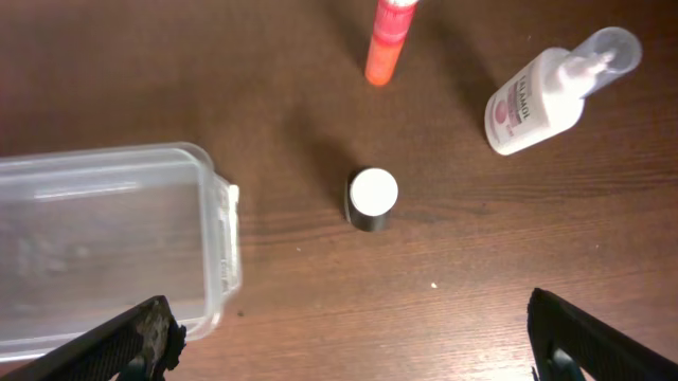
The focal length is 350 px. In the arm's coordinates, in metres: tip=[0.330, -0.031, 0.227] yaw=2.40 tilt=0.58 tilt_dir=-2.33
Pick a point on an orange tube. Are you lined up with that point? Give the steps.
Orange tube: at (394, 16)
Spot straight below the gripper: (335, 263)
Gap right in the picture ≈ 0.041 m
Gap up in the picture ≈ 0.177 m
Picture right, in the arm's axes = (cos(yaw), sin(yaw)) = (cos(2.40), sin(2.40)) = (-0.737, 0.675)
Picture up, in the arm's axes = (-sin(yaw), cos(yaw)) = (-0.675, -0.737)
Move = gap right × picture right + gap up × picture up = 0.041 × (-0.737, 0.675) + 0.177 × (-0.675, -0.737) = (-0.150, -0.103) m
New position = tip + move = (0.330, -0.031) + (-0.150, -0.103) = (0.180, -0.134) m
Length of the move = √((-0.150)² + (-0.103)²) = 0.182 m
Lined up (within 0.02 m)? 0.182 ≥ 0.02, so no
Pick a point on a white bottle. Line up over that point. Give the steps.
White bottle: at (535, 106)
Spot straight below the gripper: (335, 263)
Gap right in the picture ≈ 0.151 m
Gap up in the picture ≈ 0.122 m
Picture right, in the arm's axes = (cos(yaw), sin(yaw)) = (cos(2.40), sin(2.40)) = (-0.737, 0.675)
Picture up, in the arm's axes = (-sin(yaw), cos(yaw)) = (-0.675, -0.737)
Move = gap right × picture right + gap up × picture up = 0.151 × (-0.737, 0.675) + 0.122 × (-0.675, -0.737) = (-0.194, 0.012) m
New position = tip + move = (0.330, -0.031) + (-0.194, 0.012) = (0.136, -0.019) m
Length of the move = √((-0.194)² + 0.012²) = 0.194 m
Already lined up (within 0.02 m)? 0.194 ≥ 0.02, so no
